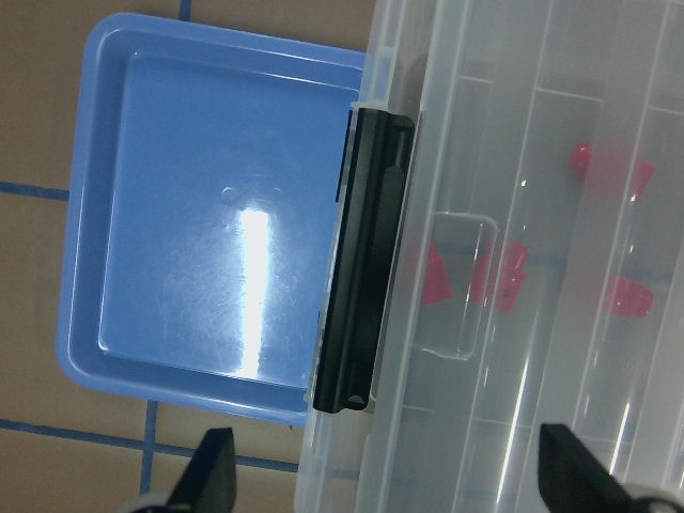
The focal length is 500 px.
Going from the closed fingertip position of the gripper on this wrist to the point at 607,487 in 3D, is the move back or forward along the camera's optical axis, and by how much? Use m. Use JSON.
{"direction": "back", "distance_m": 0.050}

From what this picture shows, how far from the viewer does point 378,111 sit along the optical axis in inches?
10.50

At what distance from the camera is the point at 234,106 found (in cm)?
44.2

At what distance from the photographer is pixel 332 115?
44.0 cm

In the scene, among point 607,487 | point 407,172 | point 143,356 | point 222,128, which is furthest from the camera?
point 143,356

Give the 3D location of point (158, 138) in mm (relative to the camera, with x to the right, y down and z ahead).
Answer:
(-168, -109, 448)

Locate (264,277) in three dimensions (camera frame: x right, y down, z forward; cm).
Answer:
(-7.5, 1.7, 46.1)

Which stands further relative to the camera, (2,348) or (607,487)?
(2,348)

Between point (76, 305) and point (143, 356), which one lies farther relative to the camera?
point (143, 356)

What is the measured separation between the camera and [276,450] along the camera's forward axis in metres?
0.48

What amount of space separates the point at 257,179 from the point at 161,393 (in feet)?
0.71

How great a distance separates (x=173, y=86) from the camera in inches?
17.39

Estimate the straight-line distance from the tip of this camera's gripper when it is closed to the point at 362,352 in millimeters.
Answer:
131

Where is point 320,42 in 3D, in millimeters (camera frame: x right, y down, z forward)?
(-22, -188, 431)

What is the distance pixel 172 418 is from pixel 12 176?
27.3 cm

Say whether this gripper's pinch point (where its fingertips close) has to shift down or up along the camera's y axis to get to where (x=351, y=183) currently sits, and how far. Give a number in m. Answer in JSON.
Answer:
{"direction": "up", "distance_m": 0.099}

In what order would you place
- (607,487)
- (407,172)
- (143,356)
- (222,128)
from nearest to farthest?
(607,487) → (407,172) → (222,128) → (143,356)

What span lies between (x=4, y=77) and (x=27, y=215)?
0.12 metres

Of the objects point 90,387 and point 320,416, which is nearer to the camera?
point 320,416

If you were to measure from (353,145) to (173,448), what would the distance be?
1.222ft

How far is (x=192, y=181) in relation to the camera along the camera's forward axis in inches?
17.80

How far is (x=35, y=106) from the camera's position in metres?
0.45

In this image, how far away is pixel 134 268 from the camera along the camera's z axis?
46.6 centimetres

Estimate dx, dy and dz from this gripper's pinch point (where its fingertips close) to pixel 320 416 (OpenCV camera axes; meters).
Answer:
(-0.027, 0.036, 0.133)

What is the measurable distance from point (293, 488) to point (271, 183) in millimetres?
298

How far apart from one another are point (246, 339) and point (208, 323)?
0.04m

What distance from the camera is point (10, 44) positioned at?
44.3 centimetres
